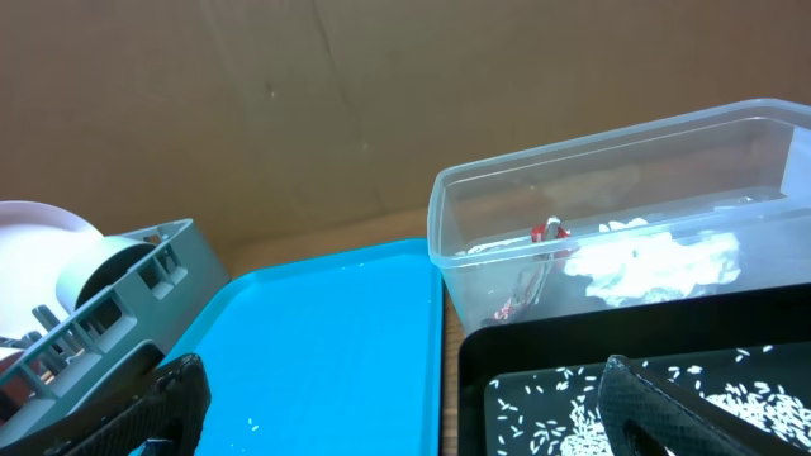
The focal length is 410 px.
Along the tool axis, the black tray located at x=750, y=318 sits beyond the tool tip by 14.5 centimeters.
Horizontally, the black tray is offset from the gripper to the right.
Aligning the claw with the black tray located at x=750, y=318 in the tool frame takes 22.5 centimeters right and 9.2 centimeters down.
